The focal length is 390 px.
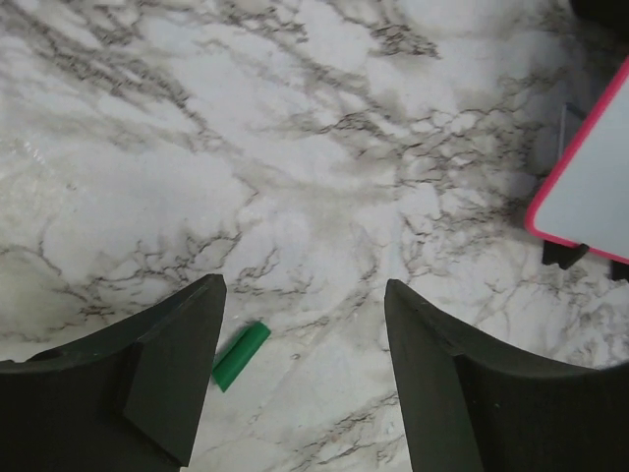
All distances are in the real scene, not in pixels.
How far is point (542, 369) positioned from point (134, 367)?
0.079 metres

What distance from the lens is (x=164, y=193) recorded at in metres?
0.201

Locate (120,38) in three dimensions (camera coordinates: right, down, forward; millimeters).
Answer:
(-98, -100, 189)

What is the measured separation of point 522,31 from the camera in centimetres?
36.0

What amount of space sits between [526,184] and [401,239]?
0.170 meters

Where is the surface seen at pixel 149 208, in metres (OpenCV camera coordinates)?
(-0.086, -0.016, 0.198)

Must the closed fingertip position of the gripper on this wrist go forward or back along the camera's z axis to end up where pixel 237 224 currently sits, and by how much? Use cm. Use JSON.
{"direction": "forward", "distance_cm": 7.3}

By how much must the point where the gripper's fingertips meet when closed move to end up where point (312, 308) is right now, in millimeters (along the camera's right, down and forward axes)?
(3, 25, 99)

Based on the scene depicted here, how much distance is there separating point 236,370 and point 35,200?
0.424ft

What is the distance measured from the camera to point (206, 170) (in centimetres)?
21.2

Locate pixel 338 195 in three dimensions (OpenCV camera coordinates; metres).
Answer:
(0.014, -0.030, 0.257)

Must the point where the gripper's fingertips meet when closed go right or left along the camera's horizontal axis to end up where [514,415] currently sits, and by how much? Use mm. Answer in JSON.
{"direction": "right", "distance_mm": 34}

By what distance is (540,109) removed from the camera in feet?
1.238

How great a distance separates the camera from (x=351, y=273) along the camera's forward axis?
26.4cm

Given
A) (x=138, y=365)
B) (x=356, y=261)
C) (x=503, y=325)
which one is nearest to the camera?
(x=138, y=365)

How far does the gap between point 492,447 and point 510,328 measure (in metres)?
0.338

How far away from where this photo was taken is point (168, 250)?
0.665ft

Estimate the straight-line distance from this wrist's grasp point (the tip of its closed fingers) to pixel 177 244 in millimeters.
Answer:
90

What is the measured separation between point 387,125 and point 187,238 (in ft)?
0.532

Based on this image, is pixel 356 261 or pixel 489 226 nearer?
pixel 356 261

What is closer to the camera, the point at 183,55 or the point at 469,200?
the point at 183,55

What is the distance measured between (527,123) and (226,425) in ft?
1.202

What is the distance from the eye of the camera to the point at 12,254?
16.9 centimetres

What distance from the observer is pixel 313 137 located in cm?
24.6

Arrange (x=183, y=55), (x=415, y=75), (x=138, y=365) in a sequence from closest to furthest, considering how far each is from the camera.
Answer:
(x=138, y=365), (x=183, y=55), (x=415, y=75)

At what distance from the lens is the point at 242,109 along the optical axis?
22.2cm
